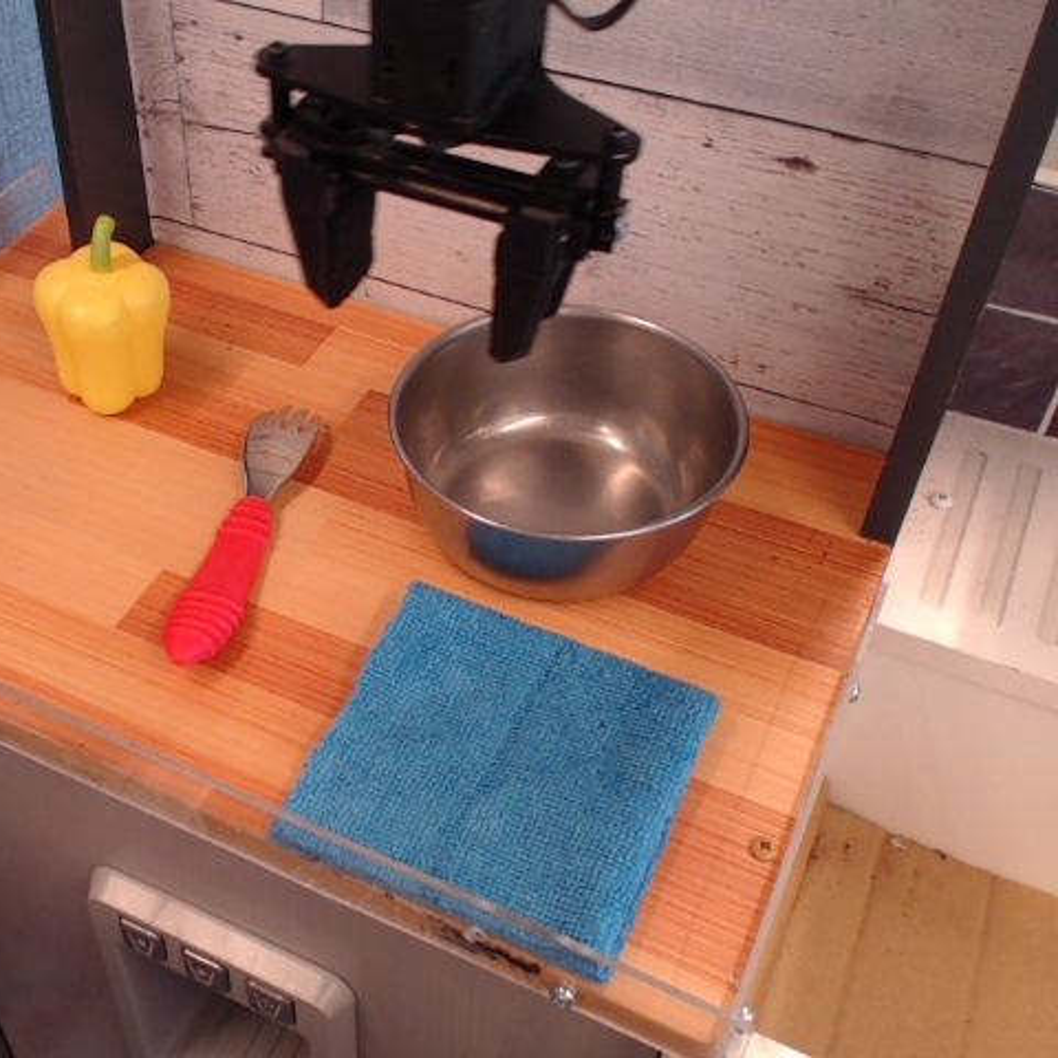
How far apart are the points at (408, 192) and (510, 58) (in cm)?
4.3
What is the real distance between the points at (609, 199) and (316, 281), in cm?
9.0
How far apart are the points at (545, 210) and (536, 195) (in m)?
0.006
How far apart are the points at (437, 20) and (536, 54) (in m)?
0.048
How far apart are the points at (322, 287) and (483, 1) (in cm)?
10.1
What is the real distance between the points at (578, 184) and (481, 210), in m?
0.028
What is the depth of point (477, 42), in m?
0.305
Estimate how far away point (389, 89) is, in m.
0.323
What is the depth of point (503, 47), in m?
0.321
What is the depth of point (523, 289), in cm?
34.2
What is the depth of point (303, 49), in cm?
34.9
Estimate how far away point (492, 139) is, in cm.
32.0
